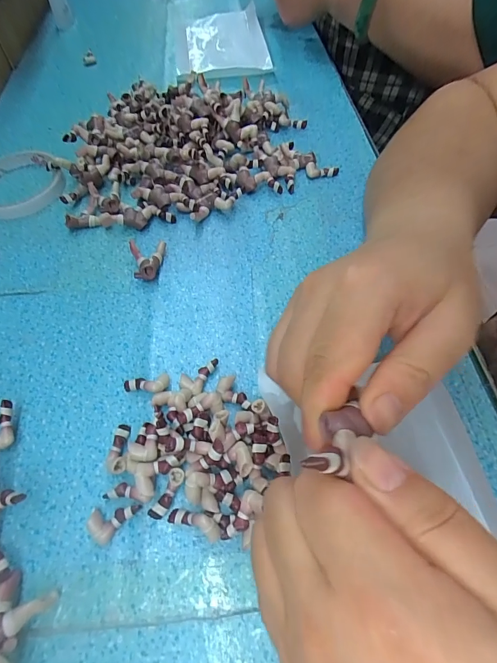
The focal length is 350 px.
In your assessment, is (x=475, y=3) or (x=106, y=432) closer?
(x=106, y=432)

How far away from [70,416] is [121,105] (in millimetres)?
342

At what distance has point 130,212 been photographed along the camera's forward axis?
0.940 ft

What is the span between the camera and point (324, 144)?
13.93 inches

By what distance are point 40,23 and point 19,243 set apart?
48.2cm

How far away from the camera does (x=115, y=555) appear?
17.4cm

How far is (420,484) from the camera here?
107 mm

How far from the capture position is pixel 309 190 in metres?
0.32

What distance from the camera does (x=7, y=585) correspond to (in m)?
0.16

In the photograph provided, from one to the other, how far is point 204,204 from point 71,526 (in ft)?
0.82

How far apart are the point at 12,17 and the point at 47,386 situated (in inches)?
22.82

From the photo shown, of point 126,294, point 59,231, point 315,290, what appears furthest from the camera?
point 59,231

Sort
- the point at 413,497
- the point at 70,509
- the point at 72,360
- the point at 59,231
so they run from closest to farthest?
the point at 413,497
the point at 70,509
the point at 72,360
the point at 59,231

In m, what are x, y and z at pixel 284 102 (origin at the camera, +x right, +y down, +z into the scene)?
(0.036, -0.244, 0.375)

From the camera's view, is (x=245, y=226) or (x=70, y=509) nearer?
(x=70, y=509)

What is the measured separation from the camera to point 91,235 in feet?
0.95

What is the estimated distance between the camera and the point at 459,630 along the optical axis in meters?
0.08

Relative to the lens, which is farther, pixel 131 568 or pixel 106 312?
pixel 106 312

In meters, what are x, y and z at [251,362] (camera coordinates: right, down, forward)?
(0.001, 0.020, 0.232)

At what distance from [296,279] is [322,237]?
0.165 ft

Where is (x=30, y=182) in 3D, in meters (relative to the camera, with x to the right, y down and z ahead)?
(-0.218, -0.148, 0.327)

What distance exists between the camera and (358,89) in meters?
0.49

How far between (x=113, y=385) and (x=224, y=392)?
0.07m
